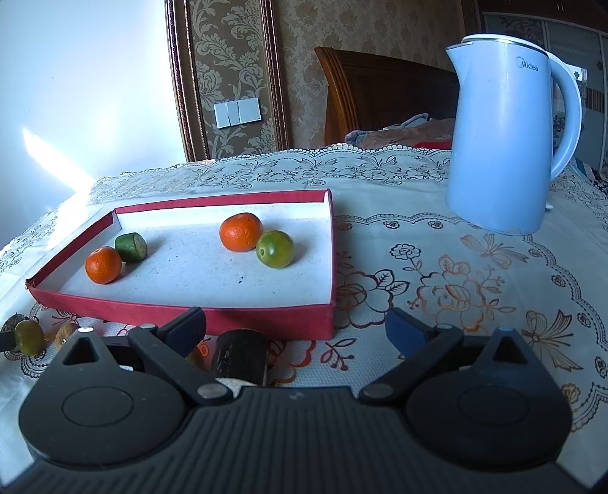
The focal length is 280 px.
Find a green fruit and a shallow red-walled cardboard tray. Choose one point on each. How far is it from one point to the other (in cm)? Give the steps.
Green fruit: at (275, 249), depth ≈ 24.5 cm
Shallow red-walled cardboard tray: at (201, 276), depth ≈ 26.0 cm
Offset in the image plane ≈ 7.8 cm
Depth offset = 26.0 − 24.5 = 1.5 cm
Straight-line distance = √(offset in the image plane² + depth offset²) = √(7.8² + 1.5²) = 7.9 cm
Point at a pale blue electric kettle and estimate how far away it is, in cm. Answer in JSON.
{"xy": [503, 163], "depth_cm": 25.1}
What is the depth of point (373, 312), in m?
0.202
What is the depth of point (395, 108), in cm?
134.2
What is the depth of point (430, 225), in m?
0.303
